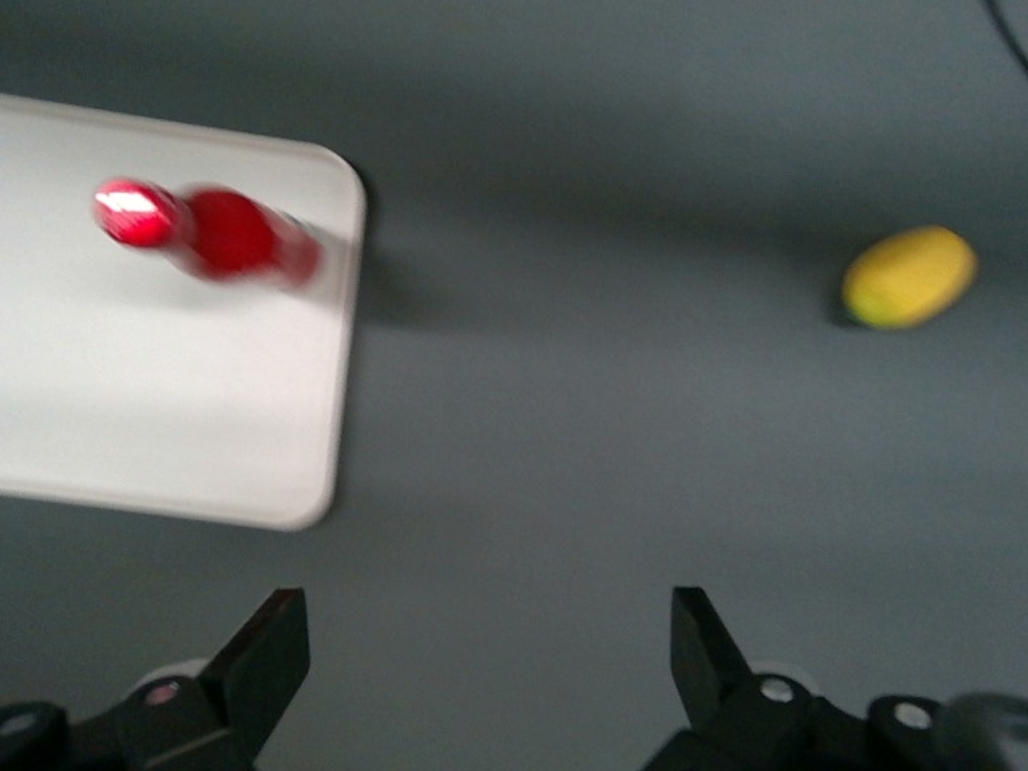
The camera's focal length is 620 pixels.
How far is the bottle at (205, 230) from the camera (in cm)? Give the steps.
True span ≈ 4.4 cm
Opposite edges: (188, 272), (224, 188)
Span in pixels = √((224 - 188)² + (272 - 188)²) = 91 px
Depth = focal length · true span / span in pixels = 620 · 4.4 / 91 = 30.0 cm
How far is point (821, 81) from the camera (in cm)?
44.4
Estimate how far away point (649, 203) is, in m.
0.444
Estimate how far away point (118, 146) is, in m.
0.415
